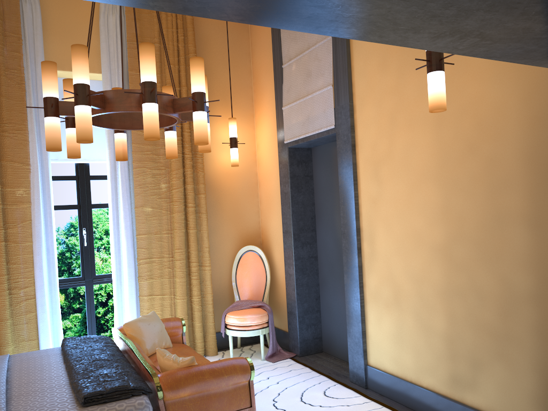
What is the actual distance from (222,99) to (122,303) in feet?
8.12

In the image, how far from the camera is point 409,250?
3.44 meters

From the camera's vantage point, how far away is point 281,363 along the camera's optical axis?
15.3 feet

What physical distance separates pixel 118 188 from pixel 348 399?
9.66 ft

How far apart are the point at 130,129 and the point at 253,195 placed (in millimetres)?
2376

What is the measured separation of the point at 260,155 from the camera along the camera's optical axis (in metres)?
5.51

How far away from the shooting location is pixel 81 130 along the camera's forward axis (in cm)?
259

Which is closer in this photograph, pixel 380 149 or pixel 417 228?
pixel 417 228

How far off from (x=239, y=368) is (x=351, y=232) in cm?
159

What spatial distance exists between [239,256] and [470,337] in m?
2.87

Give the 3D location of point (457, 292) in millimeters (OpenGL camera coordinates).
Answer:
(1190, -502, -3072)

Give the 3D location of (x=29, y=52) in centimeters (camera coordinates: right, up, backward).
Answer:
(-227, 151, -440)

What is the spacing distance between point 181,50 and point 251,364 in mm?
3453

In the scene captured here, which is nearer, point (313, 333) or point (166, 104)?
point (166, 104)

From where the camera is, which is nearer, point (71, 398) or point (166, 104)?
point (71, 398)

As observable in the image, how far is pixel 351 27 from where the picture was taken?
5.22 ft

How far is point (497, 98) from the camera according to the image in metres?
2.74

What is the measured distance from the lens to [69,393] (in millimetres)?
2670

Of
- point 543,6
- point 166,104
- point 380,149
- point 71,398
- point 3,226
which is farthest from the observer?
point 3,226

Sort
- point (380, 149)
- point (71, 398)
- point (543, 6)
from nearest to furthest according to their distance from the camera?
point (543, 6), point (71, 398), point (380, 149)

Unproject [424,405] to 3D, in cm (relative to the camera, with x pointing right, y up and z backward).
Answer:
(107, -135, -336)

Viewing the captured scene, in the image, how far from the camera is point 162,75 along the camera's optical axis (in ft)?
16.2

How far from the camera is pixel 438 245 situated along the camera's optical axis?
3199mm
